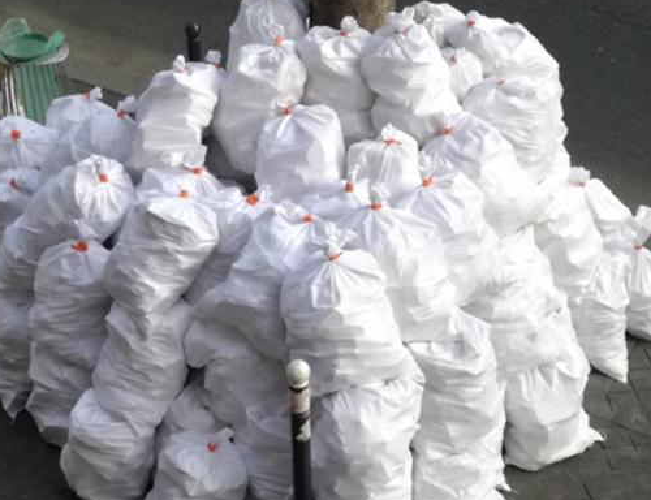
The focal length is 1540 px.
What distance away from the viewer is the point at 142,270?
548 centimetres

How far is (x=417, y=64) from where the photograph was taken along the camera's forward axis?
6031 millimetres

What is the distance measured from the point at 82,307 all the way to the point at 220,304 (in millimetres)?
640

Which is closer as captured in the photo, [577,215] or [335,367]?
[335,367]

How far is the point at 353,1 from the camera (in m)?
6.62

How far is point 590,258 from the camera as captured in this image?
6.47 meters

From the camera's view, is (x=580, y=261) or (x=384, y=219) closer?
(x=384, y=219)

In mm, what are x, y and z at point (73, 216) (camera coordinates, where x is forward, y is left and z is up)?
(5797, 957, 127)

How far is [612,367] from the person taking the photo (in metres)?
6.56

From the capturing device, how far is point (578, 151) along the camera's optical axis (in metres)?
8.07

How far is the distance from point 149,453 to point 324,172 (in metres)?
1.26

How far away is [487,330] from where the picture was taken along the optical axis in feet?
18.7

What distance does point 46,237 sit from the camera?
5.90 meters

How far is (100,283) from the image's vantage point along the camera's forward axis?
5.69 meters

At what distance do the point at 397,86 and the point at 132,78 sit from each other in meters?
2.88

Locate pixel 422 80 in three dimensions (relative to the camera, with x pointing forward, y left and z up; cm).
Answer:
(607, -37, 66)

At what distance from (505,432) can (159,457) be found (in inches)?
55.3

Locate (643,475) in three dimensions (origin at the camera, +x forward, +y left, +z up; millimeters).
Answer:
(6132, -1229, -879)

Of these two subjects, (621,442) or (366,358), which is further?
(621,442)

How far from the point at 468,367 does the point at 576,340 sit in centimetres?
98

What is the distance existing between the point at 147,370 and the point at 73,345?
408mm
